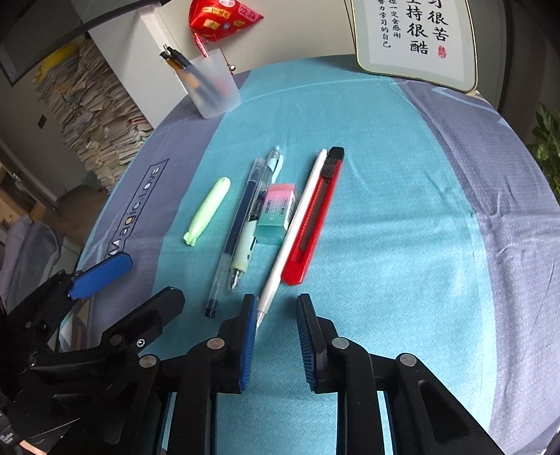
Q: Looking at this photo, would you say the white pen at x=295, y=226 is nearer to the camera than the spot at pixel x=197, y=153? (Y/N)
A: Y
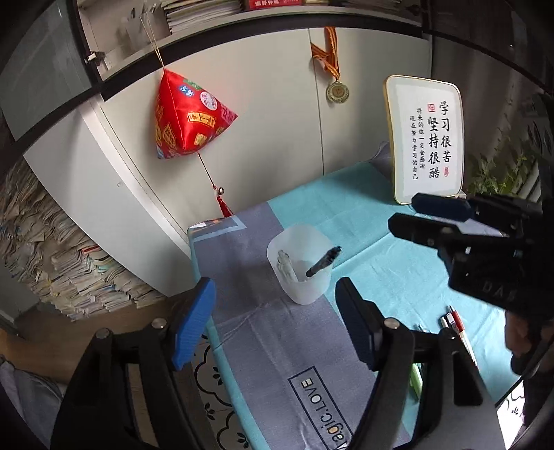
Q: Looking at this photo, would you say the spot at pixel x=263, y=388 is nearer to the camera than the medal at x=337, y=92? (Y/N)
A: Y
